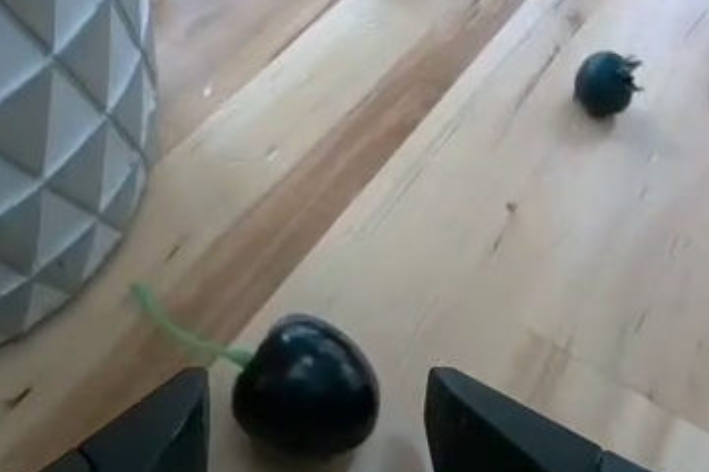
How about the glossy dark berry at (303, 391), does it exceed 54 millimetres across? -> No.
